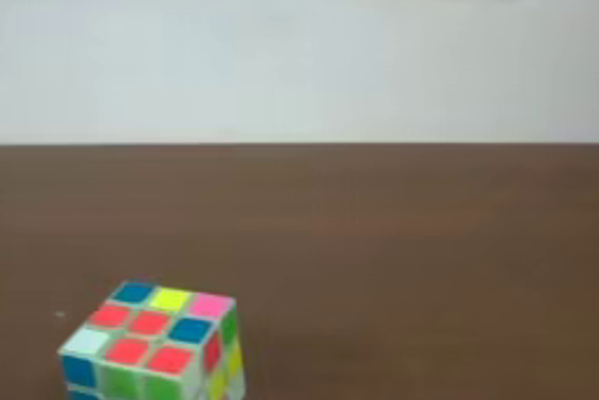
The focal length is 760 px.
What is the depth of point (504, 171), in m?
0.56
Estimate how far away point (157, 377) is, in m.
0.30
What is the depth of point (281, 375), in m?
0.38
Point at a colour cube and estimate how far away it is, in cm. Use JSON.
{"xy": [153, 354], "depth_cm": 30.4}
